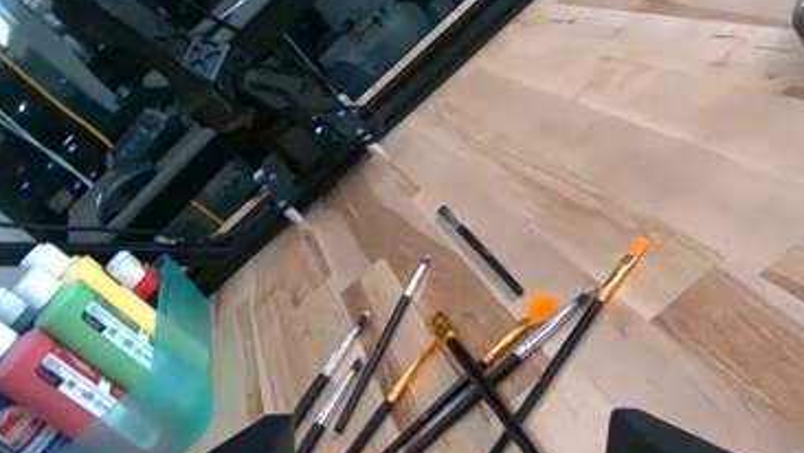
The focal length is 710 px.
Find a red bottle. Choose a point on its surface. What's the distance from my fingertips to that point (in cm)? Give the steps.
Where the fingertips would meet: at (466, 435), depth ≈ 10.9 cm
Red bottle: at (42, 377), depth ≈ 50.5 cm
Ahead = object depth − fingertip depth = 50.5 − 10.9 = 39.6 cm
Right of the fingertips ≈ -26.4 cm
Down from the fingertips ≈ 2.7 cm
Distance = √(ahead² + right² + down²) = √(39.6² + (-26.4)² + 2.7²) = 47.7 cm
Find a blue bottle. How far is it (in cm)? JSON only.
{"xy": [9, 427], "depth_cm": 52.6}
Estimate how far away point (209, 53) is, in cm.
67.1
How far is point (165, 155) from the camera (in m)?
1.16
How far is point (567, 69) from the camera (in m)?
0.55
